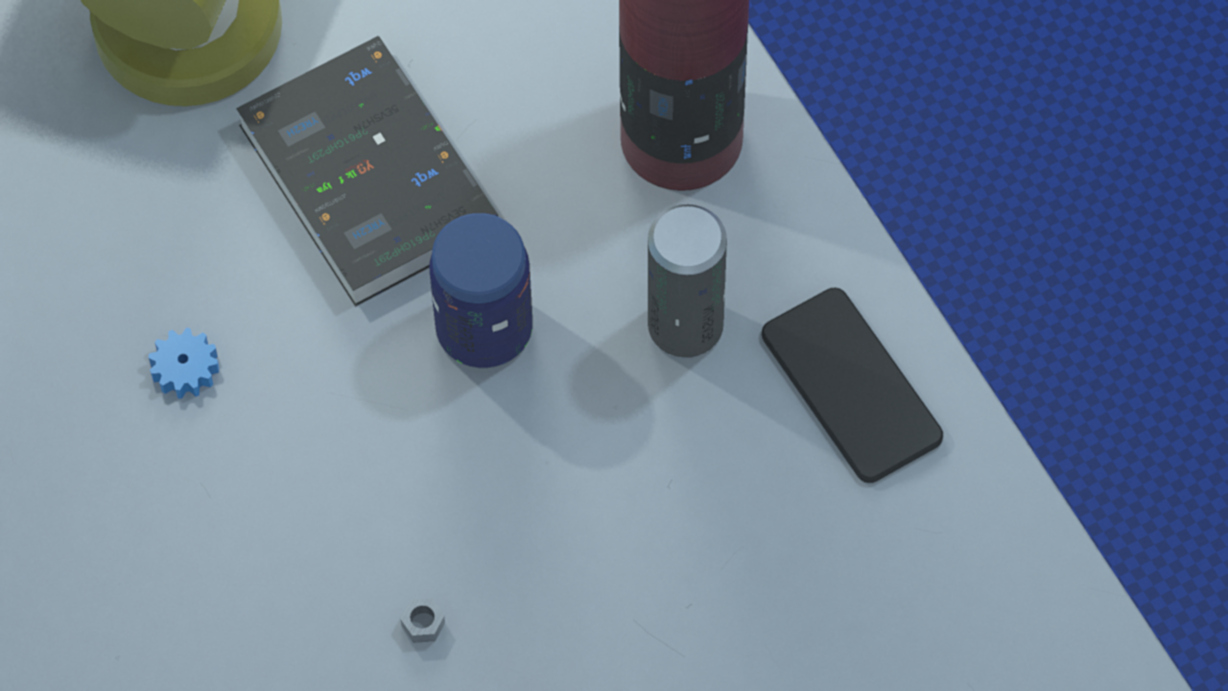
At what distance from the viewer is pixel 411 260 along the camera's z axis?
279.0 centimetres

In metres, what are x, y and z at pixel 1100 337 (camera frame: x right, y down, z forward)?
(0.462, -0.008, 3.797)

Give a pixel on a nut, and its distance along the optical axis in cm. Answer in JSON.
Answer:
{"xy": [422, 608], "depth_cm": 269.1}

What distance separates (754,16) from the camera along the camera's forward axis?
395.8 centimetres

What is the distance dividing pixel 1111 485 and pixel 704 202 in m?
1.004

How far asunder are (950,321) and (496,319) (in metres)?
1.166

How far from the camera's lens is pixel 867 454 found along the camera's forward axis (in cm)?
273.8

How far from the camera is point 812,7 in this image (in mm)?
3962

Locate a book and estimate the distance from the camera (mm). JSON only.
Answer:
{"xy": [363, 167], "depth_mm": 2822}

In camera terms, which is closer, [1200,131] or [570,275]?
[570,275]

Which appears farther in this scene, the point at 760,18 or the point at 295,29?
the point at 760,18

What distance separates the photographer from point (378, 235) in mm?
2798

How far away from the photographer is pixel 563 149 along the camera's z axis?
285.6cm

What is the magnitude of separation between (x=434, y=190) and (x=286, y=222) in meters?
0.109

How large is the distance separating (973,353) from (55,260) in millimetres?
1219

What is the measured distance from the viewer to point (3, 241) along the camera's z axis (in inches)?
111.27

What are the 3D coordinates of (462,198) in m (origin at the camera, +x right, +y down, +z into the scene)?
(-0.106, -0.103, 2.811)

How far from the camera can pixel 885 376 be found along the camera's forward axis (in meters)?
2.765

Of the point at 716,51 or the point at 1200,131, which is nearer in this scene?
the point at 716,51
